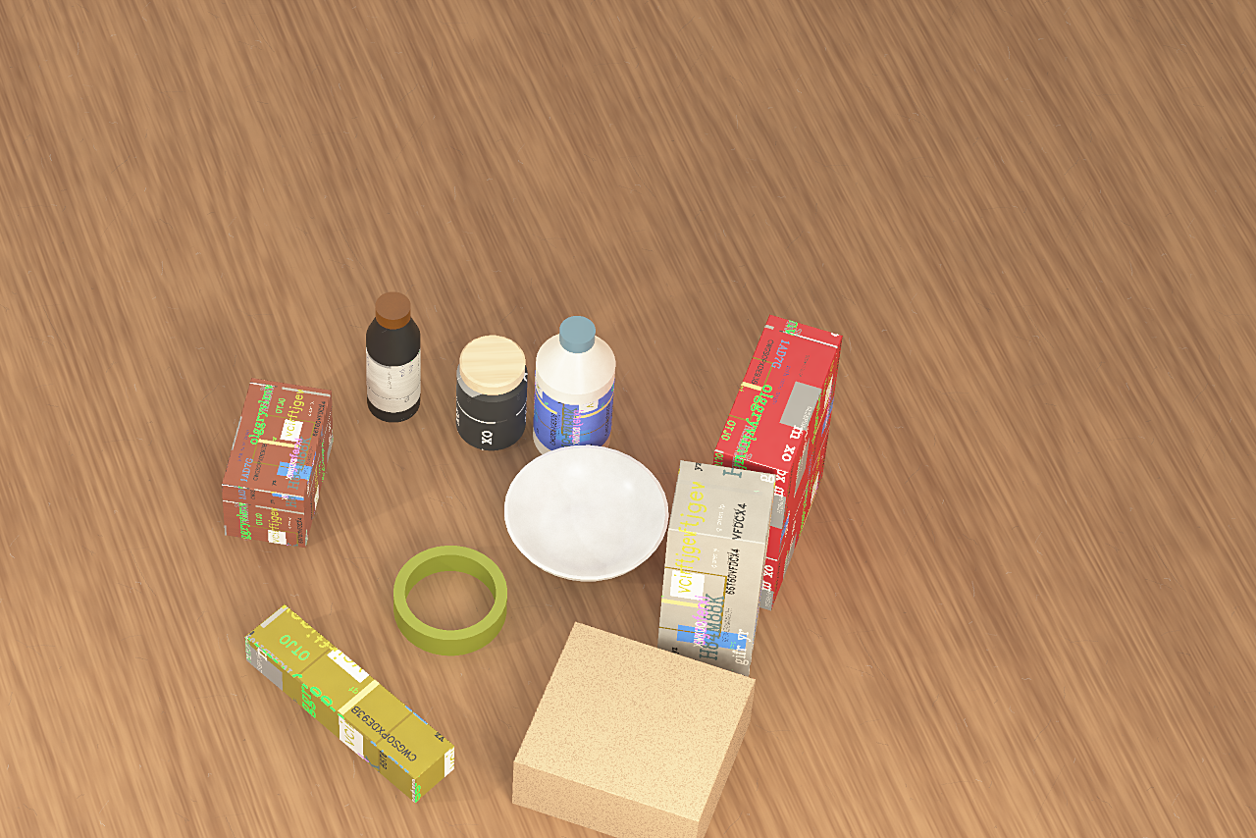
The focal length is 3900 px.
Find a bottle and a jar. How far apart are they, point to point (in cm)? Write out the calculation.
Bottle: at (392, 360), depth ≈ 331.0 cm
Jar: at (492, 392), depth ≈ 329.8 cm
Gap in the image plane ≈ 8.9 cm
Depth gap = 331.0 - 329.8 = 1.2 cm
Distance = sqrt(gap in the image plane^2 + depth gap^2) = sqrt(8.9^2 + 1.2^2) = 9.0 cm
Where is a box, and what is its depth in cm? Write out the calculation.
Pixel: (715, 564)
Edge pixels: (666, 562), (762, 574)
Size in the image = sqrt((762 - 666)^2 + (574 - 562)^2) = 97 px
True size ≈ 7.8 cm
Depth = focal length * true size / size in the image = 3900 * 7.8 / 97 = 313.6 cm
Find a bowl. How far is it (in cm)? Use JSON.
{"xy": [586, 512], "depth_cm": 332.8}
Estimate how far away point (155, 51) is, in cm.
362.4
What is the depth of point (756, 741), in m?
3.204
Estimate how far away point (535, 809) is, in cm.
315.2
